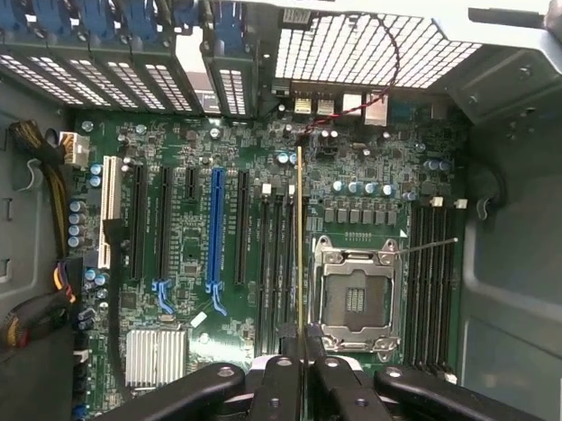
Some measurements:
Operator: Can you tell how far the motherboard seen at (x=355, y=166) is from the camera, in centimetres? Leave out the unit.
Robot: 29.6
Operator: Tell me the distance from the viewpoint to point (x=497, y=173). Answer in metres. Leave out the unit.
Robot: 0.264
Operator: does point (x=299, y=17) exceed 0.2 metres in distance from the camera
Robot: nope
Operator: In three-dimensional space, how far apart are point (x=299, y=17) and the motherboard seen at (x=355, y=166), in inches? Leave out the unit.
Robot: 6.2
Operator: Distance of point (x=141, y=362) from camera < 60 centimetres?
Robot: yep
